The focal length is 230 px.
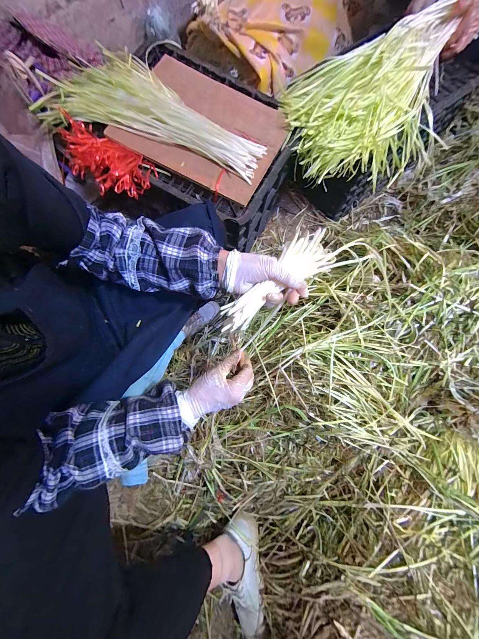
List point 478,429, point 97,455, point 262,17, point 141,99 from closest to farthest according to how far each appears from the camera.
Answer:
point 97,455 → point 141,99 → point 478,429 → point 262,17

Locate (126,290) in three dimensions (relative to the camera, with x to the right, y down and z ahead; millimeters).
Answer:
(-211, -53, 434)

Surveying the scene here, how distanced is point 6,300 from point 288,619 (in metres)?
0.750

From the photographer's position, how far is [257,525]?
0.610 m

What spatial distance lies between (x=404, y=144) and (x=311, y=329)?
1.802 feet

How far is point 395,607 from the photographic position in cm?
41.9

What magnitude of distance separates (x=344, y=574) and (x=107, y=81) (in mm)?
1201

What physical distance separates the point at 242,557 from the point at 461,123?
62.10 inches

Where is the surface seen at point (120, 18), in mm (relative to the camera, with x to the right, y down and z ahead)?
(-401, -1014, 786)

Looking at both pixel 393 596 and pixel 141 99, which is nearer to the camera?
pixel 393 596

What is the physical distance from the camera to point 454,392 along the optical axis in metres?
0.555

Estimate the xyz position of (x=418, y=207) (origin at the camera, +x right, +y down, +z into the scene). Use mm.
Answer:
(628, -395, 820)

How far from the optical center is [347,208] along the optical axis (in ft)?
2.776

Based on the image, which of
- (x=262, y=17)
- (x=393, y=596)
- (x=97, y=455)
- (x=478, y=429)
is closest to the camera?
(x=97, y=455)

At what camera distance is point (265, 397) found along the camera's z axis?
549mm

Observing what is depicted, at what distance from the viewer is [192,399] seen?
0.352 metres

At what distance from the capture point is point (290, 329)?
60.7cm

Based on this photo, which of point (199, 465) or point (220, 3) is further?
point (220, 3)

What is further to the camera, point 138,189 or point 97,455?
point 138,189

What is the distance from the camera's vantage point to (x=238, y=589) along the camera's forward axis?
51.6 cm

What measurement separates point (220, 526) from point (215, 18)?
1554 mm

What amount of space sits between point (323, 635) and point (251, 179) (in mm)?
922

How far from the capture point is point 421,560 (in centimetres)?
45.1
